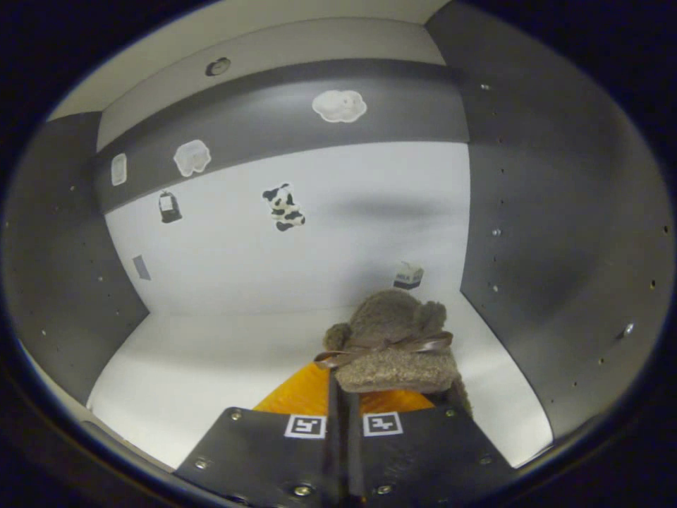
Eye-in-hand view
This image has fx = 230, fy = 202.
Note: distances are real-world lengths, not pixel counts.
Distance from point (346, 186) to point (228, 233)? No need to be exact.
It's about 14 cm.

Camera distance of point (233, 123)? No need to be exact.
About 18 cm.

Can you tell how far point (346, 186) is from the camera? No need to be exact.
The depth is 22 cm.

